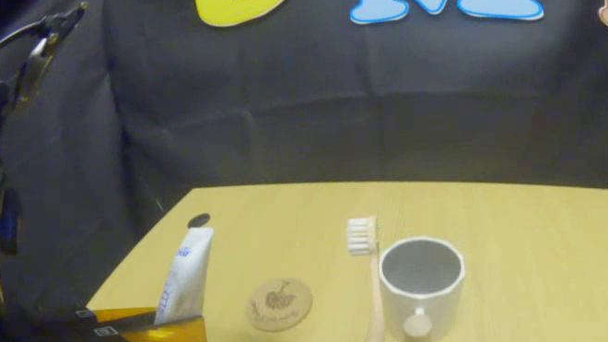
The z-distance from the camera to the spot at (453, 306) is 0.22 metres.
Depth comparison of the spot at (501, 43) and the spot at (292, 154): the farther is the spot at (292, 154).
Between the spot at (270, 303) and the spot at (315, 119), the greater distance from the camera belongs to the spot at (315, 119).
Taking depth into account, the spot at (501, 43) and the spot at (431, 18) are 0.14 metres apart.
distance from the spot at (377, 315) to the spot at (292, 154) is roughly 0.59 metres
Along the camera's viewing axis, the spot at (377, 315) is 0.14 metres out.
